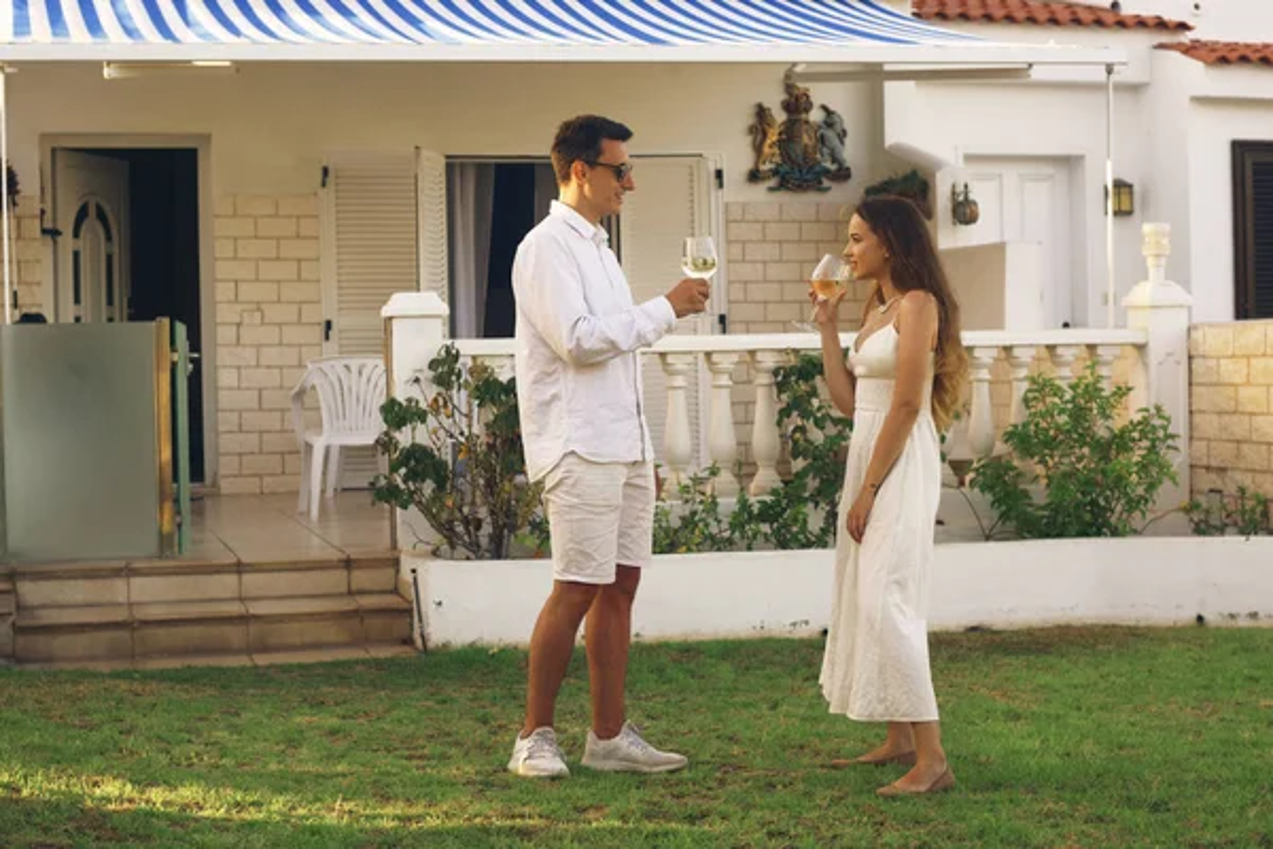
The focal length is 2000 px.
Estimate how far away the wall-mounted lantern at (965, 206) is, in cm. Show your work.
Edges: (963, 182), (969, 226)
Real size ≈ 29.1 cm
Size in the image = √((969 − 963)² + (226 − 182)²) = 44 px
Depth = focal length × real size ÷ size in the image = 2000 × 29.1 ÷ 44 = 1322.7 cm
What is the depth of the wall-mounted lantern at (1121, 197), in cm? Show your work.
Edges: (1122, 178), (1122, 217)
Real size ≈ 26.6 cm
Size in the image = 217 − 178 = 39 px
Depth = focal length × real size ÷ size in the image = 2000 × 26.6 ÷ 39 = 1364.1 cm
